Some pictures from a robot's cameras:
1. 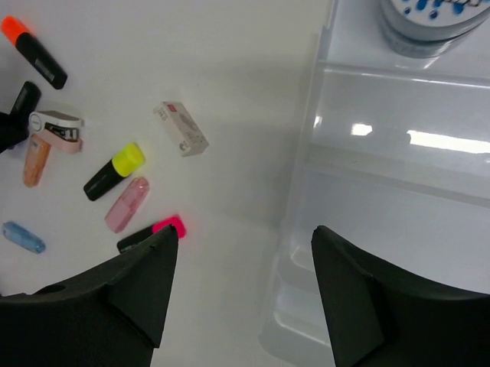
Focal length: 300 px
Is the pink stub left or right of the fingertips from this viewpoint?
Left

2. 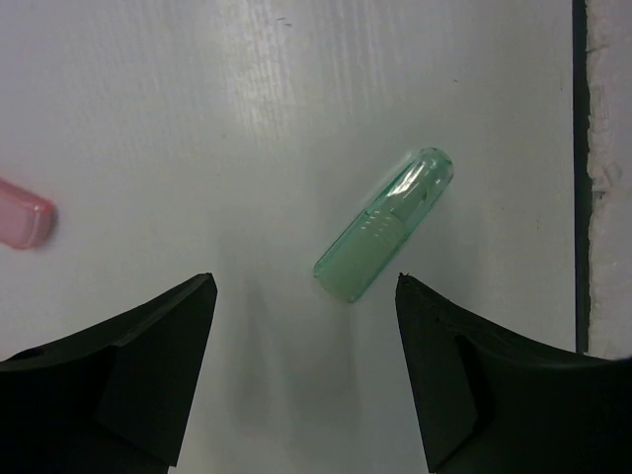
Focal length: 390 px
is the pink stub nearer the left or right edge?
Left

